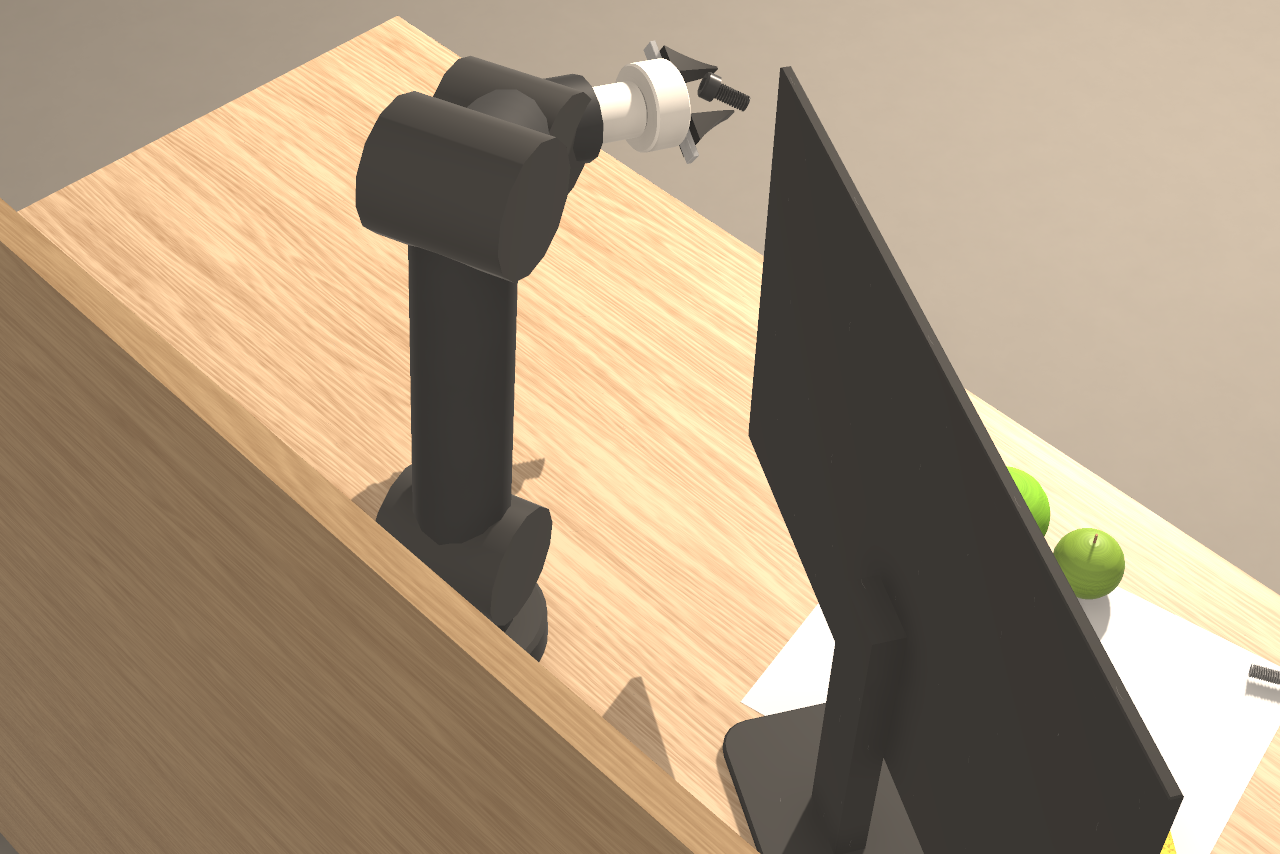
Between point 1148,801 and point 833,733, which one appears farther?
point 833,733

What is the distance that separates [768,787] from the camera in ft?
4.90

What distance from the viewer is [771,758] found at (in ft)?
4.96

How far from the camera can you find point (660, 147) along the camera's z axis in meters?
1.68

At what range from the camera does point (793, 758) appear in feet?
4.96

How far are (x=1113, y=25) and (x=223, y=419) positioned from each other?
2.75 meters

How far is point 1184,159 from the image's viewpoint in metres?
3.13

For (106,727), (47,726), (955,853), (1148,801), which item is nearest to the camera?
(1148,801)

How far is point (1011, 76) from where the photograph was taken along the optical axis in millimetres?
3283

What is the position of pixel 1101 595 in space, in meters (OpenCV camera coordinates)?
(0.395, 0.144, 1.617)

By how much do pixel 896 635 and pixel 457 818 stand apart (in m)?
0.38

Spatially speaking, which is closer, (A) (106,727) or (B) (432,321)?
(B) (432,321)

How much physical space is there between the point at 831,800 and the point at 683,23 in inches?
86.15

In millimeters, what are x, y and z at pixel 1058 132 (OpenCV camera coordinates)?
(704, -495, 3178)

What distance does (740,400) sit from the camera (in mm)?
1797

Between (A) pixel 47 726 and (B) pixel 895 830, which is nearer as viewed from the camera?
(B) pixel 895 830

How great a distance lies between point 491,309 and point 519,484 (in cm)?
42.6

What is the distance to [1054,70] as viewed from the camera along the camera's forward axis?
329.8 cm

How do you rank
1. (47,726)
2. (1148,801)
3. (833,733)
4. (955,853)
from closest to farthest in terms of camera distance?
(1148,801) → (955,853) → (833,733) → (47,726)

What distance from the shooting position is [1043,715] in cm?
105.2

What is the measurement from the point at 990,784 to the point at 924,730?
0.366 ft

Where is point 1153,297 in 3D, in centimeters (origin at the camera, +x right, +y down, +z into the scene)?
(78.8, -19.9, 290.2)

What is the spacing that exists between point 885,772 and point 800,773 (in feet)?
0.22
